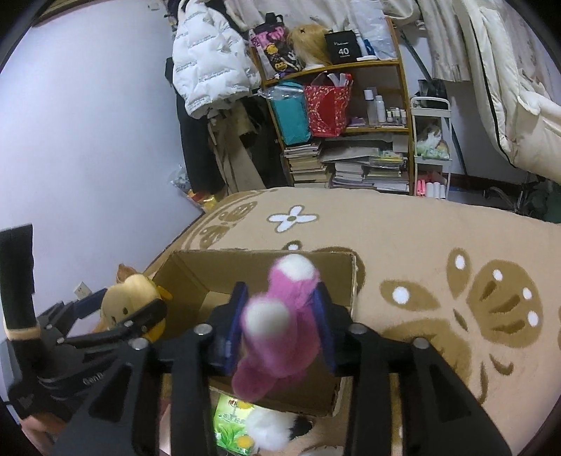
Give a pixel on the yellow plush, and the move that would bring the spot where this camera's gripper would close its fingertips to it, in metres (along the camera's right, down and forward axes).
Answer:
[131,307], offset (-0.133, 0.030, 0.021)

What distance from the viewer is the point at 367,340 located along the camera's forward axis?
6.8 cm

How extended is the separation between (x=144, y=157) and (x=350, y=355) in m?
1.32

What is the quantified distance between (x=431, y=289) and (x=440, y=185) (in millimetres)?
943

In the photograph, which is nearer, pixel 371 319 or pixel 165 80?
pixel 371 319

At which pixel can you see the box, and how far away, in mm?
(245,266), 258 mm

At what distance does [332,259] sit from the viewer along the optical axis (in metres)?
0.21

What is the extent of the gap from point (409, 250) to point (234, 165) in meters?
1.06

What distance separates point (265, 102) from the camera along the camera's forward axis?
1102mm

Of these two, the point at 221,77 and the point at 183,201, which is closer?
the point at 221,77

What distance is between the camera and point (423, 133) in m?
0.80

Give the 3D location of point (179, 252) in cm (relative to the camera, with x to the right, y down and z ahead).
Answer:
(-14.1, 2.7, 28.1)

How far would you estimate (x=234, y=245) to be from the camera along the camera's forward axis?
1.458ft

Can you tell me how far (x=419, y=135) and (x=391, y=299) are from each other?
0.94 m

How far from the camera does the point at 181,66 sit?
652 mm

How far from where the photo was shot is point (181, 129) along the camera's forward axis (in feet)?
3.28

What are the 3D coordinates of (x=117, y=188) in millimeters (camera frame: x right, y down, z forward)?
(-887, -238, 915)

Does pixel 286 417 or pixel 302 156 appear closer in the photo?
pixel 286 417

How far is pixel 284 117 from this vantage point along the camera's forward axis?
94.7 centimetres
